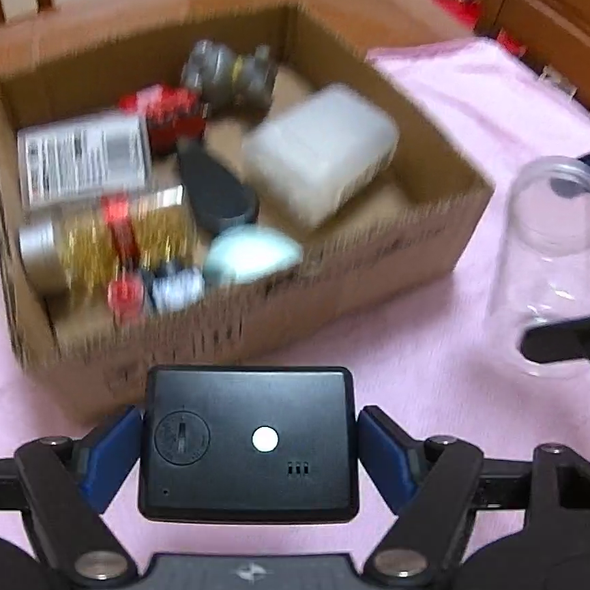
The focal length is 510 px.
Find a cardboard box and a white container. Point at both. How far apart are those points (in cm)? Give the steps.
Cardboard box: pixel (402, 234), depth ≈ 23.7 cm
White container: pixel (315, 155), depth ≈ 28.2 cm
Offset across the image ≈ 6.2 cm
Depth offset = 28.2 - 23.7 = 4.5 cm
Distance = sqrt(offset across the image^2 + depth offset^2) = sqrt(6.2^2 + 4.5^2) = 7.7 cm
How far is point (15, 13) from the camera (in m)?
1.70
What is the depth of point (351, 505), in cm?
13.4
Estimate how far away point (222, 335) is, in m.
0.24
